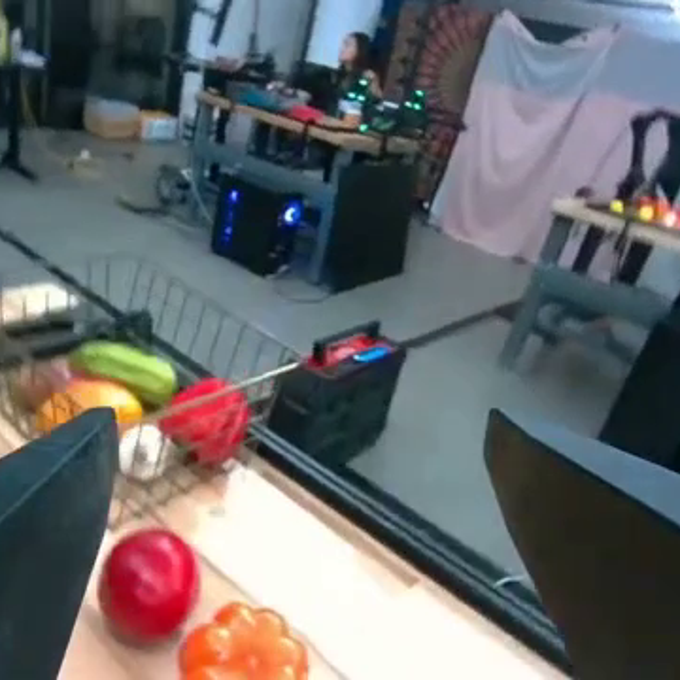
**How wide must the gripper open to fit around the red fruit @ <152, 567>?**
6.5 centimeters

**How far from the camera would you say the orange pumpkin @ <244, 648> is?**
34.9 centimeters

